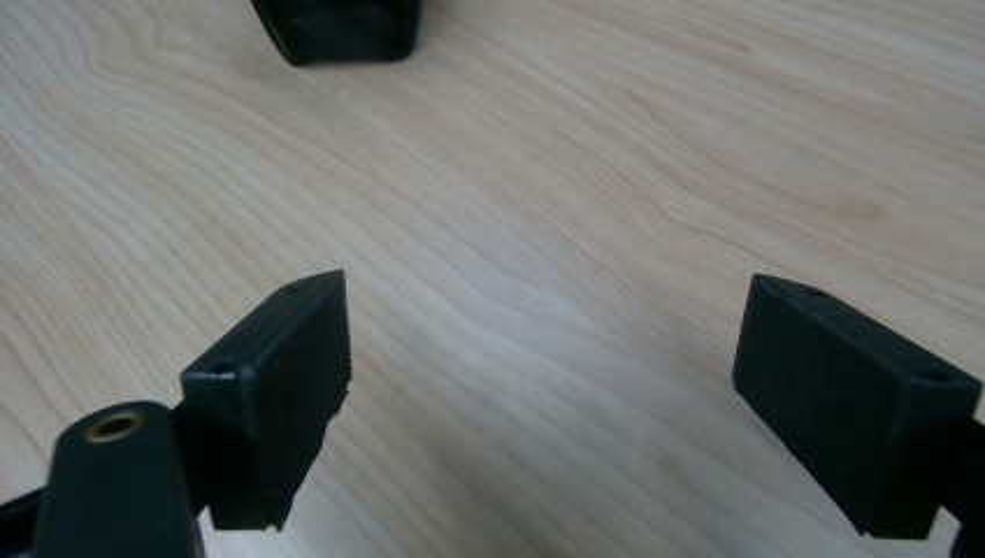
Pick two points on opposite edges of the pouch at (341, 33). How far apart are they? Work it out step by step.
Physical span ≈ 6.1 cm
Endpoints: (268, 33), (416, 33)
Span in the image = 416 - 268 = 148 px
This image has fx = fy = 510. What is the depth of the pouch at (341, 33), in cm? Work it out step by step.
Distance from the camera = focal length * physical span / span in the image = 510 * 6.1 / 148 = 21.0 cm
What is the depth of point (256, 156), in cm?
18.9
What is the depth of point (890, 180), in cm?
17.1
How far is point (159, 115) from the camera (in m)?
0.206
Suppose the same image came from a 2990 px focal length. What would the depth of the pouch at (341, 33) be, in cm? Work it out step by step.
Distance from the camera = focal length * physical span / span in the image = 2990 * 6.1 / 148 = 123.2 cm
